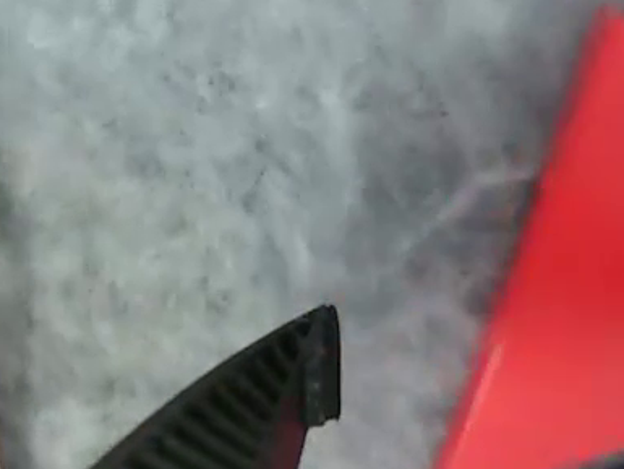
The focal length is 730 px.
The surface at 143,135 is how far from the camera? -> 12.3 cm
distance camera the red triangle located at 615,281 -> 11.6 cm
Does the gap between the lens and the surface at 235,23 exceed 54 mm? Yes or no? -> Yes
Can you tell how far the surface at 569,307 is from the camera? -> 11.8 cm
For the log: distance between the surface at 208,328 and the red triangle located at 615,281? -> 7.1 cm
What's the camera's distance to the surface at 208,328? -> 13.5 cm
